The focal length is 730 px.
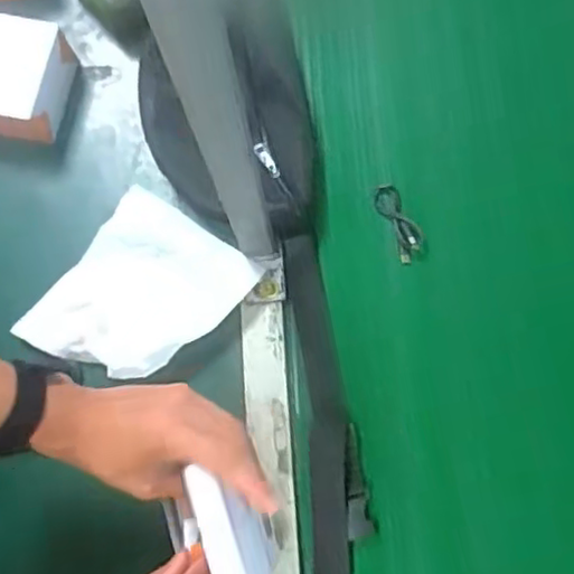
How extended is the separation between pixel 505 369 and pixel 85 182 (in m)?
0.50

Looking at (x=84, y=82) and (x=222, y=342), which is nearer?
(x=222, y=342)

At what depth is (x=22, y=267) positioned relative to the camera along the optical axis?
0.69 metres

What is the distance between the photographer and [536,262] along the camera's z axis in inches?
31.65

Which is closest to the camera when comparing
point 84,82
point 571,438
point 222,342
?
point 222,342

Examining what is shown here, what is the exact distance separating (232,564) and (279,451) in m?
0.18

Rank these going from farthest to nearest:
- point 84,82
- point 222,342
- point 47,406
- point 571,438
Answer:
point 571,438
point 84,82
point 222,342
point 47,406

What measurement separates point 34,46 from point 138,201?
6.76 inches

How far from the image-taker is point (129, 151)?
72.3 centimetres

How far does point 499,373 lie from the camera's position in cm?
83.3

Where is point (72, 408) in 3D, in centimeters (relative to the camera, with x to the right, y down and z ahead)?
(-14.7, 8.4, 51.1)

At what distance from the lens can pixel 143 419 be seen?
0.50 meters

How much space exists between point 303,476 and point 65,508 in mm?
217

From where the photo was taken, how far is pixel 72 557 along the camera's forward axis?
65.9 cm

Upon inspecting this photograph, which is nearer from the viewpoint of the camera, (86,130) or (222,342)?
(222,342)

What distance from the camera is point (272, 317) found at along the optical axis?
27.00 inches

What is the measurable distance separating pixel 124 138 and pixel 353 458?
38.0 centimetres

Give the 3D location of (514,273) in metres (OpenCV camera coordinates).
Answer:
(0.258, -0.015, 0.811)

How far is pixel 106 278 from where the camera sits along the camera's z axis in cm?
68.5

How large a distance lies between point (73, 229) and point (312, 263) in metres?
0.23

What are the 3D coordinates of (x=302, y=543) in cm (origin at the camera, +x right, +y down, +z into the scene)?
(1.4, 22.5, 64.5)

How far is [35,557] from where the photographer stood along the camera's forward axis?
0.66 meters
